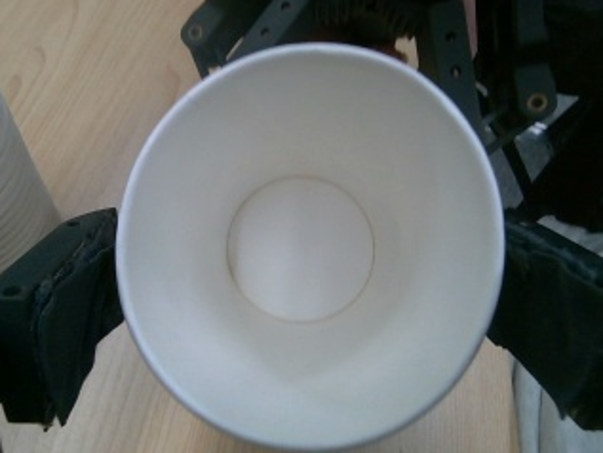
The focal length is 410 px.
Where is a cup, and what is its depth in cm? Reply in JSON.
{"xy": [311, 231], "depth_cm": 10.5}
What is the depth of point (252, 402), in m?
0.08
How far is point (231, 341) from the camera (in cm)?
8.8
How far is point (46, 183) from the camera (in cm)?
24.9
